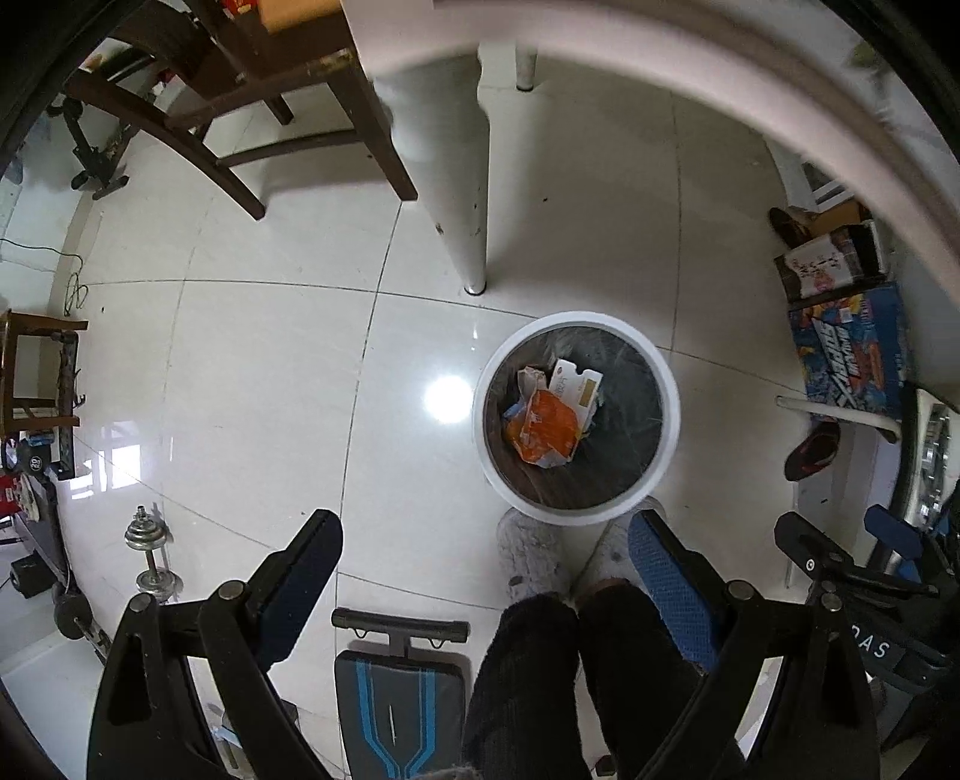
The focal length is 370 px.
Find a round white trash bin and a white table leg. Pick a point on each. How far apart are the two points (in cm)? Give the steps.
Round white trash bin: at (621, 459), depth ≈ 48.2 cm
White table leg: at (441, 128), depth ≈ 18.7 cm
Difference across the image ≈ 33.4 cm
Depth difference = 48.2 - 18.7 = 29.5 cm
Distance = sqrt(difference across the image^2 + depth difference^2) = sqrt(33.4^2 + 29.5^2) = 44.6 cm
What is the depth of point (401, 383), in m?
0.682
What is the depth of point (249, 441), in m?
0.699
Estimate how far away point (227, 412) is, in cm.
69.9
